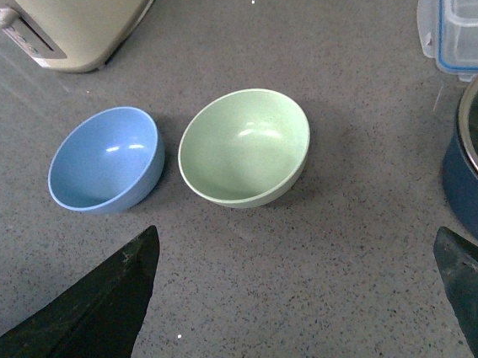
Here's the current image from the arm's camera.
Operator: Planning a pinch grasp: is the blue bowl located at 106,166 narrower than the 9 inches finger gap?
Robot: yes
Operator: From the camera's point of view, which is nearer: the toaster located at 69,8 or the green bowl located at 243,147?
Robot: the green bowl
